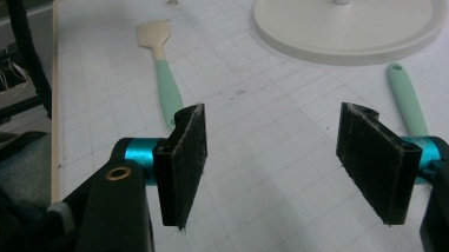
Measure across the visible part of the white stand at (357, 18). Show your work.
Actual span ≈ 19.1 cm
Edge pixels: (253, 18), (444, 18)
Span in pixels = 444 − 253 = 191 px
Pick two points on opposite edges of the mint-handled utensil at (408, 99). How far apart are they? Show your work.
Actual span ≈ 1.6 cm
Edge pixels: (397, 104), (417, 96)
Span in pixels = √((417 − 397)² + (104 − 96)²) = 22 px
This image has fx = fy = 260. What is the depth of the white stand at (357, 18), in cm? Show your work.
Depth = focal length × actual span / span in pixels = 260 × 19.1 / 191 = 26.0 cm
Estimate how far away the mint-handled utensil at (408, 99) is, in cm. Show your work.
Depth = focal length × actual span / span in pixels = 260 × 1.6 / 22 = 18.9 cm
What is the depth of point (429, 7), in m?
0.261
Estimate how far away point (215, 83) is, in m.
0.247
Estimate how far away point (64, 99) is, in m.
0.267
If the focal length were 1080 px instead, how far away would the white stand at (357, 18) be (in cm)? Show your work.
Depth = focal length × actual span / span in pixels = 1080 × 19.1 / 191 = 108.0 cm
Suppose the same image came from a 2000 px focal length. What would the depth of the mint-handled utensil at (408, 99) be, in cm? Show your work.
Depth = focal length × actual span / span in pixels = 2000 × 1.6 / 22 = 145.5 cm
